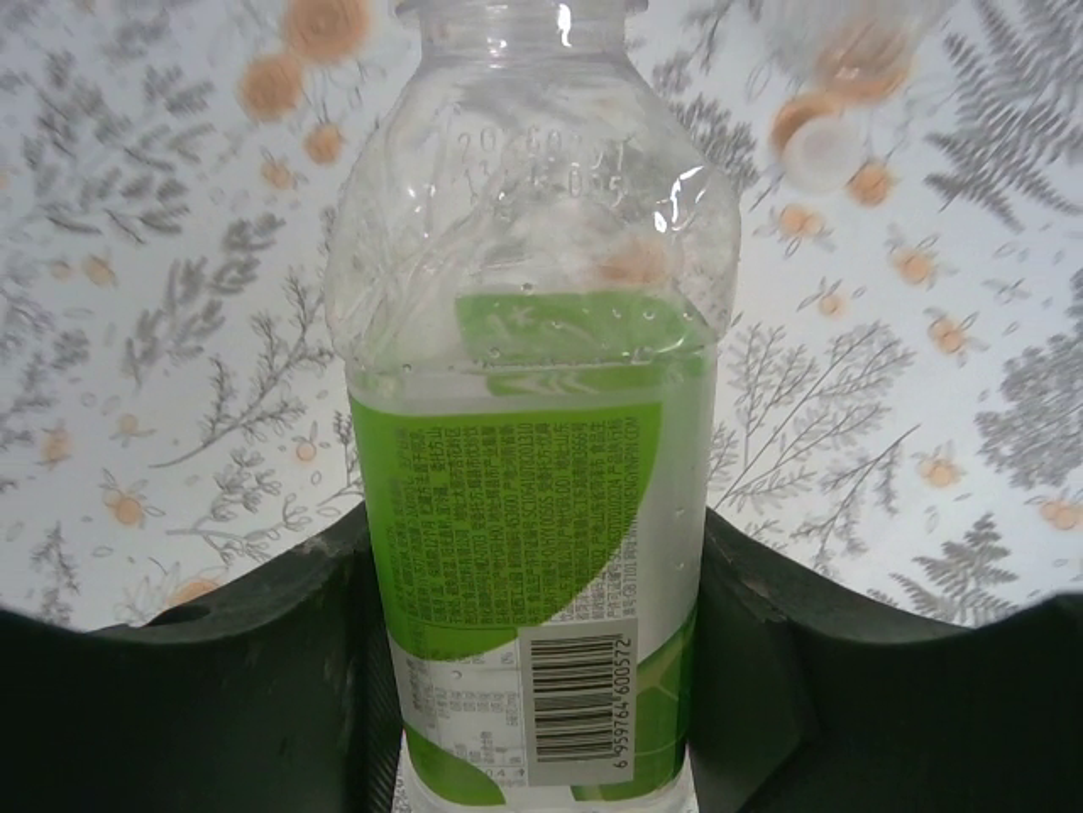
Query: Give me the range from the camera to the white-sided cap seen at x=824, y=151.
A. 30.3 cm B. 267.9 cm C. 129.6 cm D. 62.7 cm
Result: A.
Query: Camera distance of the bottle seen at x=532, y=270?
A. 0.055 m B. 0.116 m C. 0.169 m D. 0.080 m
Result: D.
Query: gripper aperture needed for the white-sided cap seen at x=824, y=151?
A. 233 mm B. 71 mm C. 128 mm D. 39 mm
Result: D.
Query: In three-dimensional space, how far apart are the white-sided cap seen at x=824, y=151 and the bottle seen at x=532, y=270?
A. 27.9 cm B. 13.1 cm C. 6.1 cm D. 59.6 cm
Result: A.
